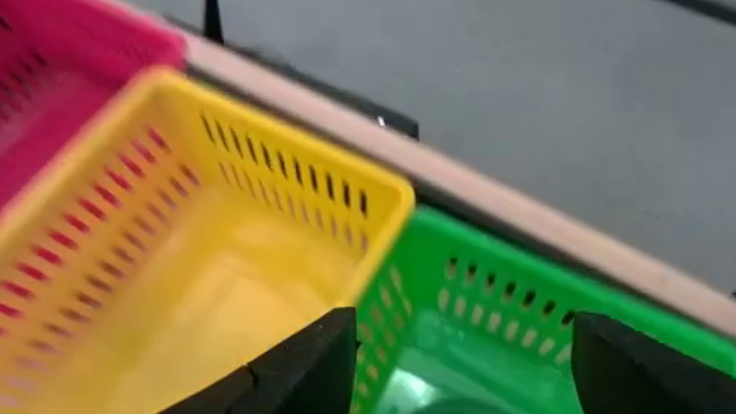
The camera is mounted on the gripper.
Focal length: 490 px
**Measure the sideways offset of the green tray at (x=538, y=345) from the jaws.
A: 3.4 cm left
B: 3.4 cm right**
B: 3.4 cm right

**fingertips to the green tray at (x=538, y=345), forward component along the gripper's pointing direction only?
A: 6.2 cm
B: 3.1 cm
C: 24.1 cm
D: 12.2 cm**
A: 6.2 cm

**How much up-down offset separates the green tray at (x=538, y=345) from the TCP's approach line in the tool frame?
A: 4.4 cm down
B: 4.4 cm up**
A: 4.4 cm down

